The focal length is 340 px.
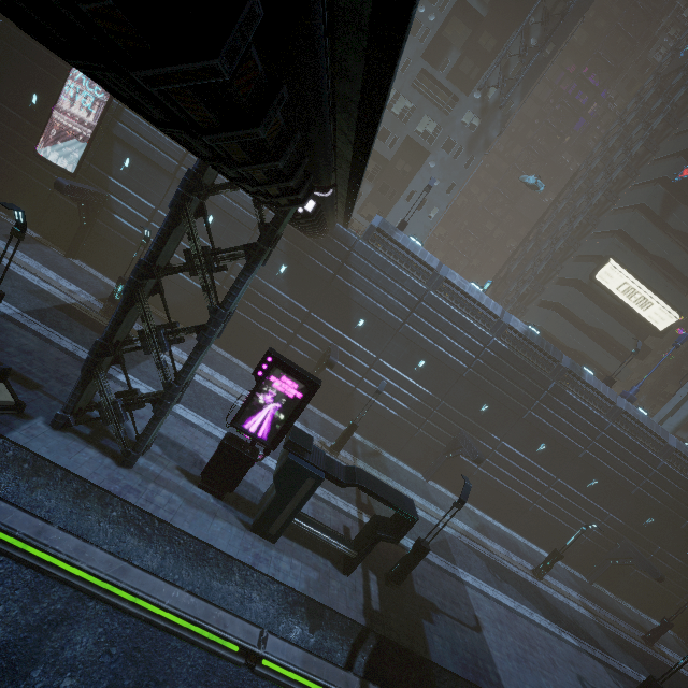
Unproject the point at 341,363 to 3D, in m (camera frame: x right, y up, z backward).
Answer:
(-0.20, -1.46, -25.31)

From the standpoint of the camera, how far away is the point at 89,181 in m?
22.1

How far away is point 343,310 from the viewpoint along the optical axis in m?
24.5

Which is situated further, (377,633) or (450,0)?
(450,0)

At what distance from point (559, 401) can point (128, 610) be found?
28.2 metres

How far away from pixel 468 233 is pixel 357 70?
61.4 metres

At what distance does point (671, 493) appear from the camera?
2845 cm

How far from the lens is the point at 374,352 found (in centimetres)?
2530

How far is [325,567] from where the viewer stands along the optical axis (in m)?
13.6

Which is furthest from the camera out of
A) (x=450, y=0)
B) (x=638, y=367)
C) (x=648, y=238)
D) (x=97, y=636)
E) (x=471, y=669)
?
(x=638, y=367)

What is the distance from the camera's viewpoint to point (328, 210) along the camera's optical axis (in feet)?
47.0

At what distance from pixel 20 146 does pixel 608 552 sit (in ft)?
174

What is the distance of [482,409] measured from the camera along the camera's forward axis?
1041 inches

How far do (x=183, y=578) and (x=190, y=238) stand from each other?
1060 cm

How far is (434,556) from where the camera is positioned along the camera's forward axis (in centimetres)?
1888

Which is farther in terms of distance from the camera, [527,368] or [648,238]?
[648,238]

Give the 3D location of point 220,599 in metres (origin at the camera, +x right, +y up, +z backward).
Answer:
(-3.95, -8.20, -11.05)

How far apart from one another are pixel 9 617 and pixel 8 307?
12.8 meters

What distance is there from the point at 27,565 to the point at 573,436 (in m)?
31.9

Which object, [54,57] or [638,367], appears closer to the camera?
[54,57]

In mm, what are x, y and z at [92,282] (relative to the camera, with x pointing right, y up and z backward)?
(-15962, 3931, -21875)

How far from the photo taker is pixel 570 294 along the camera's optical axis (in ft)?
118

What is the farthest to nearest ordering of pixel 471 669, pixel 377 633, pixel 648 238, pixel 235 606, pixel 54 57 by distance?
pixel 648 238 → pixel 54 57 → pixel 471 669 → pixel 377 633 → pixel 235 606
